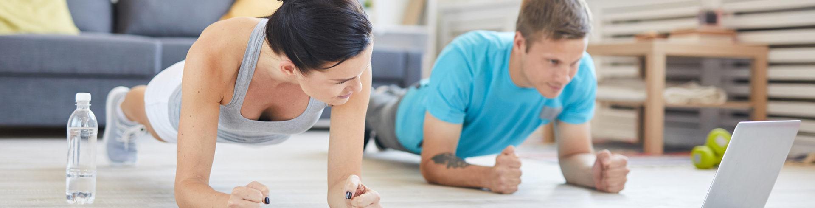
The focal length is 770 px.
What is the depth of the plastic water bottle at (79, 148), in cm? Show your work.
Opposite edges: (83, 92), (80, 204)
Actual size ≈ 22.3 cm
Size in the image = sqrt((83 - 80)^2 + (204 - 92)^2) = 112 px
Depth = focal length * actual size / size in the image = 770 * 22.3 / 112 = 153.3 cm
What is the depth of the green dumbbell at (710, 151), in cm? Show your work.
Opposite edges: (695, 167), (730, 133)
Actual size ≈ 16.7 cm
Size in the image = sqrt((730 - 695)^2 + (167 - 133)^2) = 49 px
Depth = focal length * actual size / size in the image = 770 * 16.7 / 49 = 262.4 cm
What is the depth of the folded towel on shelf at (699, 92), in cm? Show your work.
Opposite edges: (662, 94), (727, 94)
Actual size ≈ 26.4 cm
Size in the image = 727 - 662 = 65 px
Depth = focal length * actual size / size in the image = 770 * 26.4 / 65 = 312.7 cm
